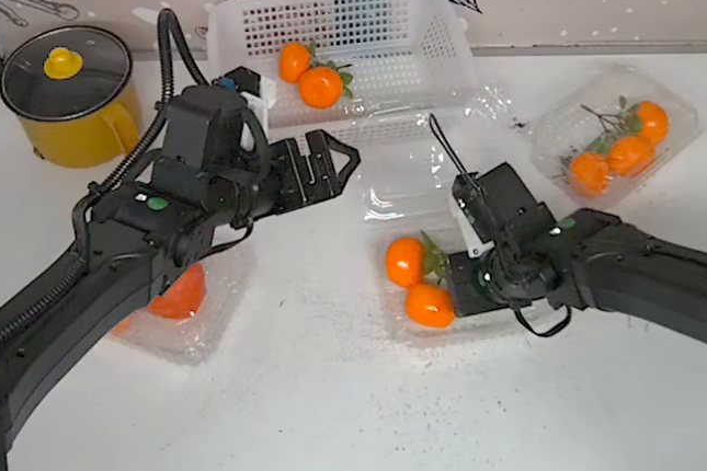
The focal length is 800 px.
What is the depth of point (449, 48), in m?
1.127
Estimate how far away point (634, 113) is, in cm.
110.0
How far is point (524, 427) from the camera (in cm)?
86.9
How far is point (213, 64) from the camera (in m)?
1.092
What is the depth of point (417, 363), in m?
0.916
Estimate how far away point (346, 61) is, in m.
1.218
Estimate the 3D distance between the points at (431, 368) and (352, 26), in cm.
52.9
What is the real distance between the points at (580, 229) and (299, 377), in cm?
39.3
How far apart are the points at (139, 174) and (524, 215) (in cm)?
34.9
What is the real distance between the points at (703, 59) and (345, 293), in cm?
68.4
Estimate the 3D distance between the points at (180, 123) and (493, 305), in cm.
39.8
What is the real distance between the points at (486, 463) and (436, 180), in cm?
37.2
